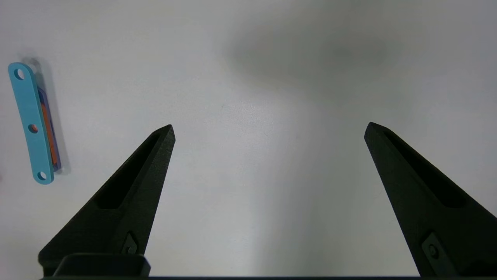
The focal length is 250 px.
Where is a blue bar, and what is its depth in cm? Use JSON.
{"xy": [31, 122], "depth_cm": 23.4}
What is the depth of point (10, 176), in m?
0.271
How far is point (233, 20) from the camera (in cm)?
19.9
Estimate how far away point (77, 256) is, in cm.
6.1
